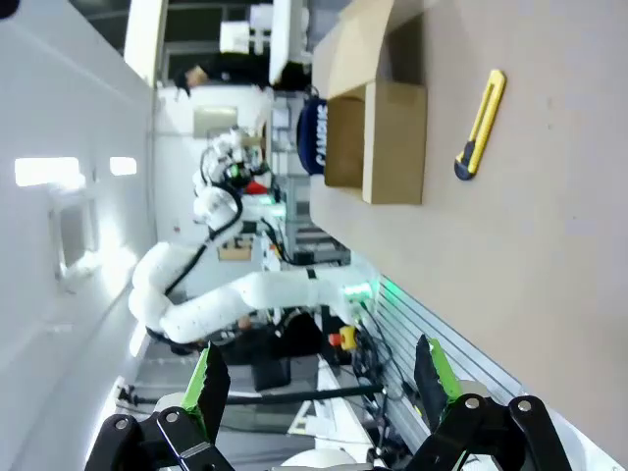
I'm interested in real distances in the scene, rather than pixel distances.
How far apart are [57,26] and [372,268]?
9.953ft

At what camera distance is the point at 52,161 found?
2272mm

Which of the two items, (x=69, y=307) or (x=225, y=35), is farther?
(x=225, y=35)

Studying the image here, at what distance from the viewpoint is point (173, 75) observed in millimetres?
5395

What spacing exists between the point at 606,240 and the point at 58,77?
3351 millimetres

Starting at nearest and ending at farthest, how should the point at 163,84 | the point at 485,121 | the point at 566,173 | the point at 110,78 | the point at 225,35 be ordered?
the point at 566,173 → the point at 485,121 → the point at 110,78 → the point at 225,35 → the point at 163,84

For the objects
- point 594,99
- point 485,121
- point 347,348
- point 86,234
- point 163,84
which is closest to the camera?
point 594,99

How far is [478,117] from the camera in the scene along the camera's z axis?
37.2 centimetres

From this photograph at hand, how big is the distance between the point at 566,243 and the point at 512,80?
0.597 feet

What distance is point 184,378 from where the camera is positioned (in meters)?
4.06

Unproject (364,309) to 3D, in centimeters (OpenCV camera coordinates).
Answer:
(15.3, 19.9, 106.3)

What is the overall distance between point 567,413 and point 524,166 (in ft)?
0.83

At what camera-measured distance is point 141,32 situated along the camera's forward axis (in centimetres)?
489.5

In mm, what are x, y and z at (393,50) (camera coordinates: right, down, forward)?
(145, -352, 571)

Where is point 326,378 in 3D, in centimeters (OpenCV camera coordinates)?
(4.2, 47.3, 119.4)

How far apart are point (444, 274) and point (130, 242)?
4.78 meters

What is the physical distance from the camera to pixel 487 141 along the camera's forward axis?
374 mm

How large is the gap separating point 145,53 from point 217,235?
5639mm

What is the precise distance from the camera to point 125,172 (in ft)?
13.77

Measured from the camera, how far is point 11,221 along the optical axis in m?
1.72

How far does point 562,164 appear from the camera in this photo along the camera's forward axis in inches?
10.53

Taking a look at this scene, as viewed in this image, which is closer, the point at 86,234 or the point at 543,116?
the point at 543,116

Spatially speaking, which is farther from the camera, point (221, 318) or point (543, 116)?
point (221, 318)
